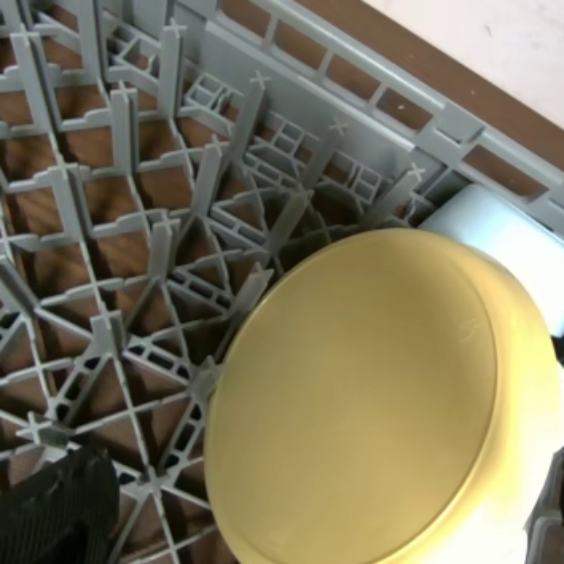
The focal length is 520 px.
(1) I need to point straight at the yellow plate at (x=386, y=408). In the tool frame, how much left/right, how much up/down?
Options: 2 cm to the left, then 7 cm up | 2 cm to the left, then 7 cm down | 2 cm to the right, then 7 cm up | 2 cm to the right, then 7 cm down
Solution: 2 cm to the right, then 7 cm down
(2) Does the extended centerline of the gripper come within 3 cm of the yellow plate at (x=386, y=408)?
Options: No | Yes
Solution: No
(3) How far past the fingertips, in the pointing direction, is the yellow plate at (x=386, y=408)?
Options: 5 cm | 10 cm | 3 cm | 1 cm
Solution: 10 cm
